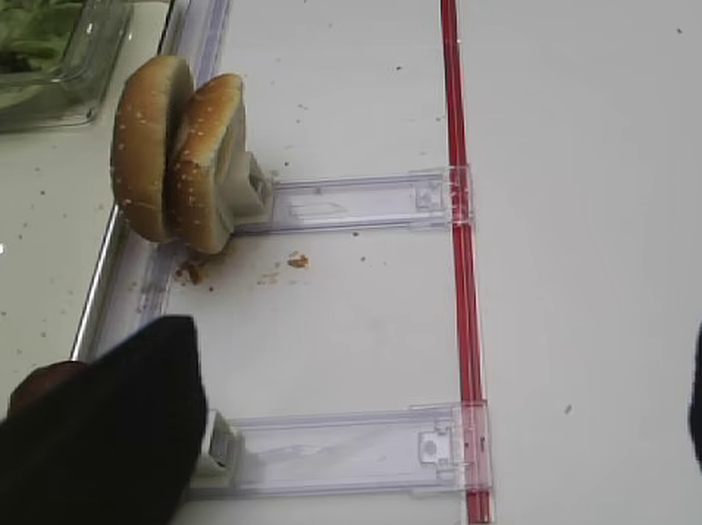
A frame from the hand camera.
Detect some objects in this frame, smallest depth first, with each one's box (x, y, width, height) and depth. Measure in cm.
1. clear plastic rail: [189, 402, 303, 97], 32.6 cm
2. clear plastic rail: [236, 167, 237, 68], 40.8 cm

